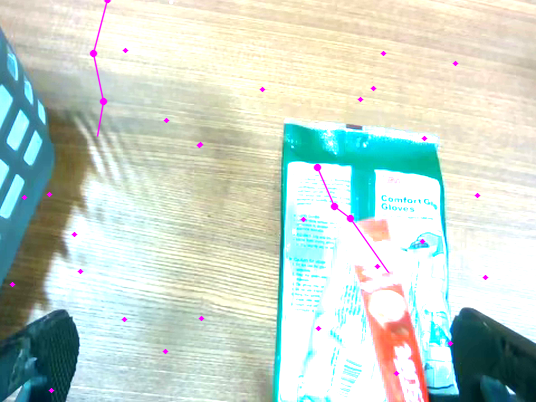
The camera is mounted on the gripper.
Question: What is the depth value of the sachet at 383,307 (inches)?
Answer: 8.7

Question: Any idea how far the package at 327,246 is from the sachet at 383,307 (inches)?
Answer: 2.4

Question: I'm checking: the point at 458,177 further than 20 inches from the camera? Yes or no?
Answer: No

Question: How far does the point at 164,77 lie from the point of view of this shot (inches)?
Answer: 12.6

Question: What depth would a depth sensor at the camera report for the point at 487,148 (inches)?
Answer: 13.1

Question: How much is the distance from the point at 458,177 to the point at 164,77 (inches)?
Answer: 10.8

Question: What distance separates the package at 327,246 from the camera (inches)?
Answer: 10.4

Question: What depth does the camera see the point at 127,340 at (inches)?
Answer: 9.7

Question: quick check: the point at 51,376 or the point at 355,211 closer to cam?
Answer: point at 51,376

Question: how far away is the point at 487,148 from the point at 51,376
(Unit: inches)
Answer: 14.4

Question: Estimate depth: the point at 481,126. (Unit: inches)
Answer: 13.4

